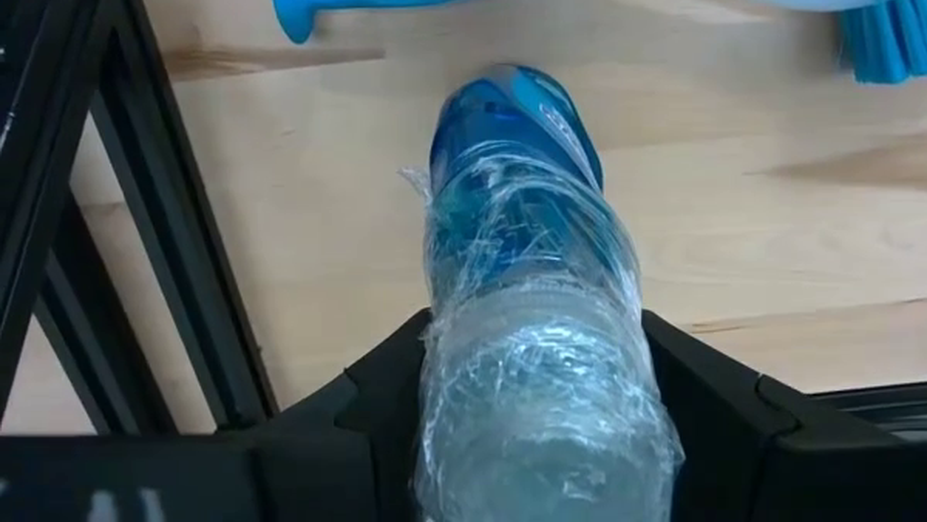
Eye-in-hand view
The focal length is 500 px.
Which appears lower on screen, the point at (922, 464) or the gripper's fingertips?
The point at (922, 464)

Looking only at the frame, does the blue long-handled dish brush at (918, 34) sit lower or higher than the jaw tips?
Higher

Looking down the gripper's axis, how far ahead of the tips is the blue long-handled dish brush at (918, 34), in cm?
8.2 cm

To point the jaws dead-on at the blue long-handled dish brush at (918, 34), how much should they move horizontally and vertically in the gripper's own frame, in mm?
Right 129 mm and up 66 mm

